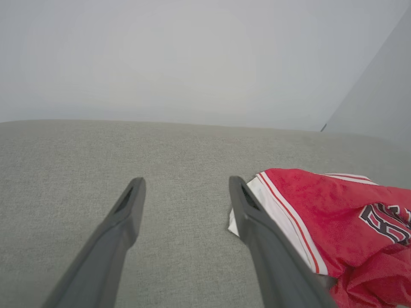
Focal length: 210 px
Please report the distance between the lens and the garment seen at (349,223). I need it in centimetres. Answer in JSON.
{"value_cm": 26.4}
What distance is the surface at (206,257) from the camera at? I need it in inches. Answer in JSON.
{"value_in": 9.5}
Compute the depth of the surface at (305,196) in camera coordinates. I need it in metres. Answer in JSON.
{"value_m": 0.307}
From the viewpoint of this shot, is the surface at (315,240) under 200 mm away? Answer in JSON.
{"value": false}
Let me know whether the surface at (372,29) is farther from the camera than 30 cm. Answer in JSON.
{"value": true}
